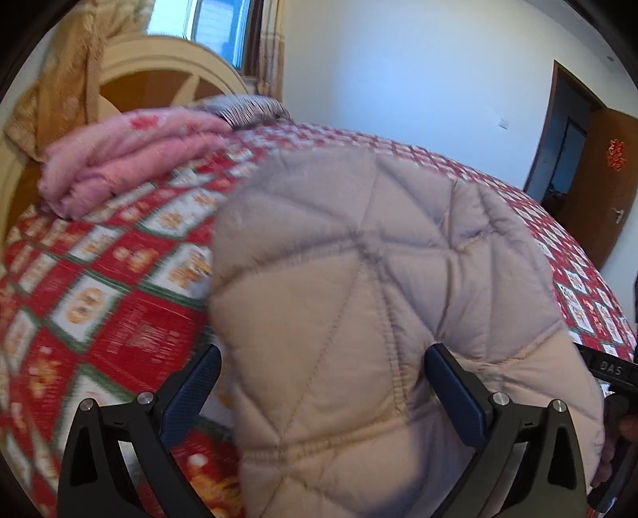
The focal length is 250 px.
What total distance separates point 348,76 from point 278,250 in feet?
7.27

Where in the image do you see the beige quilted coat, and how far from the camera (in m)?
(371,319), 0.103 m

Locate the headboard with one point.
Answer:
[160, 76]

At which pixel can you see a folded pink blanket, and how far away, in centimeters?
(132, 159), 36.4 centimeters

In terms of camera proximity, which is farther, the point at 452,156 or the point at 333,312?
the point at 452,156

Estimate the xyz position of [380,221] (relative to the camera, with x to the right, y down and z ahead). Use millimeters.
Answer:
(31, -27, 124)

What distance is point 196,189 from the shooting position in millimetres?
404

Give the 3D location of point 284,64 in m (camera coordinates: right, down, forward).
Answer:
(-0.318, -1.803, 1.516)

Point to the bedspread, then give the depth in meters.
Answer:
(132,335), 0.161 meters

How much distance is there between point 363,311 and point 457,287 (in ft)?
0.18

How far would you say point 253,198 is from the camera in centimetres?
13.7

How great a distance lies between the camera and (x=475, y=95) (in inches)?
54.53

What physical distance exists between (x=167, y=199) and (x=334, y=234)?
1.269 feet

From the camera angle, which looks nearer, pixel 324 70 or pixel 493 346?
pixel 493 346

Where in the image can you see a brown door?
(606, 191)

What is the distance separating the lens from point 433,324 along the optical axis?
112 mm

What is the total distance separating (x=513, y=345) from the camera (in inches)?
3.90

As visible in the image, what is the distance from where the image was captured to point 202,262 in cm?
24.8

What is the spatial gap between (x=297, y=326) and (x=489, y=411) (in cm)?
8.1

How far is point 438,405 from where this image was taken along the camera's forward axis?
0.09m

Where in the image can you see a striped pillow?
(251, 110)

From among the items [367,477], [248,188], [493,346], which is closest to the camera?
[367,477]

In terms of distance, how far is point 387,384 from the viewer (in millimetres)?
94
